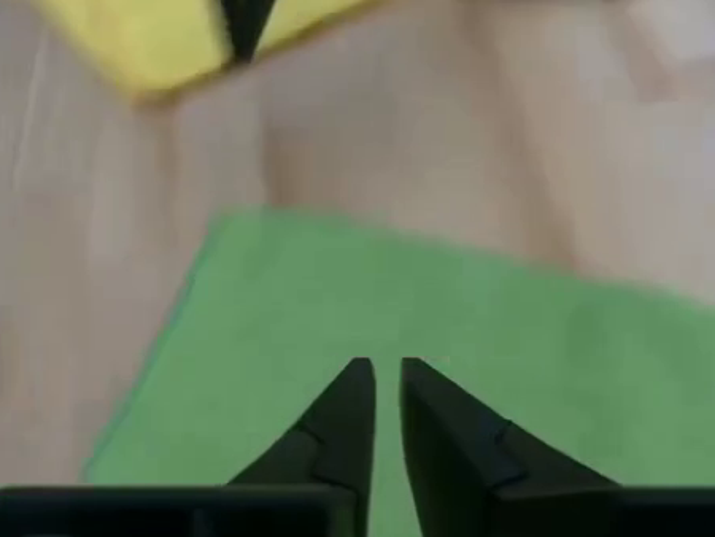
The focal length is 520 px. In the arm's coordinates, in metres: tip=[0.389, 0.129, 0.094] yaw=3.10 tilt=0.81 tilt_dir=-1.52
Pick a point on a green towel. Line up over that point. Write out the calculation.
Green towel: pixel (685, 394)
Going straight down, the gripper lands at: (398, 450)
Error right in the image: about 0.117 m
Error up in the image: about 0.021 m
Image right, in the arm's axes = (cos(yaw), sin(yaw)) = (cos(3.10), sin(3.10)) = (-0.999, 0.042)
Image up, in the arm's axes = (-sin(yaw), cos(yaw)) = (-0.042, -0.999)
Move = error right * image right + error up * image up = 0.117 * (-0.999, 0.042) + 0.021 * (-0.042, -0.999) = (-0.118, -0.016) m
Goal = tip + move = (0.389, 0.129) + (-0.118, -0.016) = (0.271, 0.113) m
Length of the move = sqrt((-0.118)^2 + (-0.016)^2) = 0.119 m
Lined up before the move (within 0.02 m)? 0.119 >= 0.02, so no
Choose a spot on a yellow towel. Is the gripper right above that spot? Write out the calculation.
Yellow towel: pixel (151, 42)
Going straight down, the gripper lands at: (398, 450)
Error right in the image: about -0.142 m
Error up in the image: about 0.243 m
Image right, in the arm's axes = (cos(yaw), sin(yaw)) = (cos(3.10), sin(3.10)) = (-0.999, 0.042)
Image up, in the arm's axes = (-sin(yaw), cos(yaw)) = (-0.042, -0.999)
Move = error right * image right + error up * image up = -0.142 * (-0.999, 0.042) + 0.243 * (-0.042, -0.999) = (0.132, -0.249) m
Goal = tip + move = (0.389, 0.129) + (0.132, -0.249) = (0.521, -0.120) m
Length of the move = sqrt(0.132^2 + (-0.249)^2) = 0.282 m
Lined up (within 0.02 m)? 0.282 >= 0.02, so no
